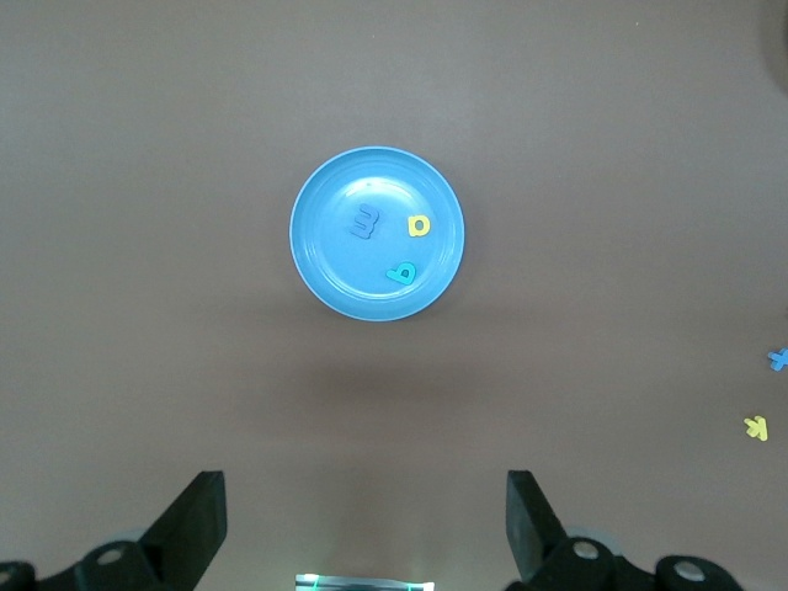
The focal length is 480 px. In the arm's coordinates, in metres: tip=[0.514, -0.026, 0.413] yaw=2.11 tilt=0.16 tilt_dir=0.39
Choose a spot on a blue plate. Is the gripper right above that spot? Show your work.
Blue plate: pixel (376, 222)
Where the gripper would land: (396, 268)
Error right in the picture ≈ -0.023 m
Error up in the picture ≈ 0.053 m
Picture right, in the arm's axes = (cos(yaw), sin(yaw)) = (cos(2.11), sin(2.11)) = (-0.513, 0.858)
Picture up, in the arm's axes = (-sin(yaw), cos(yaw)) = (-0.858, -0.513)
Move = error right × picture right + error up × picture up = -0.023 × (-0.513, 0.858) + 0.053 × (-0.858, -0.513) = (-0.034, -0.047) m
New position = tip + move = (0.514, -0.026) + (-0.034, -0.047) = (0.480, -0.073) m
Distance to move = √((-0.034)² + (-0.047)²) = 0.058 m
Lined up (within 0.02 m)? 0.058 ≥ 0.02, so no
